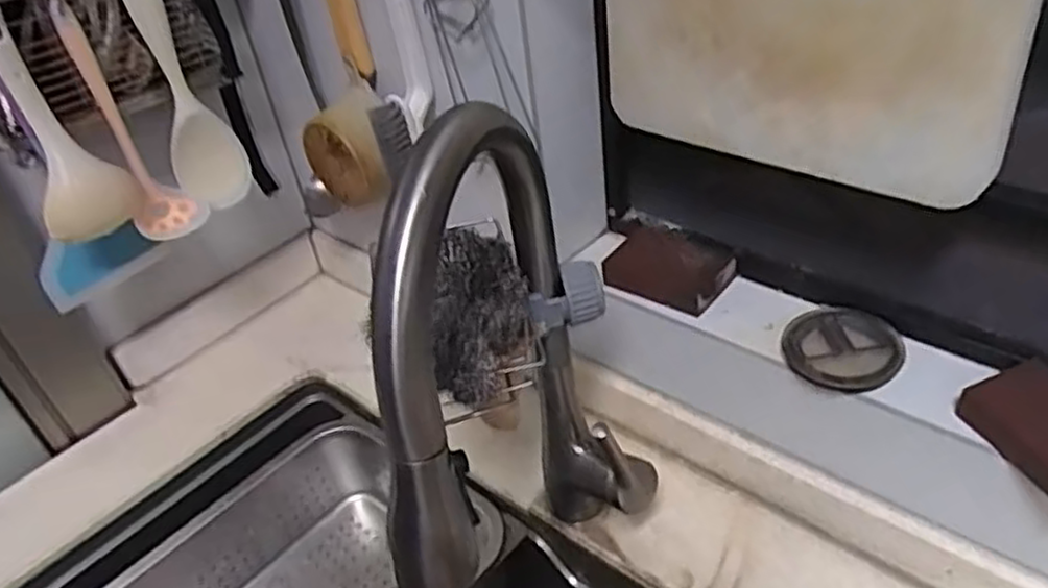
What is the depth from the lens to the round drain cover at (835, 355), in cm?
57.1
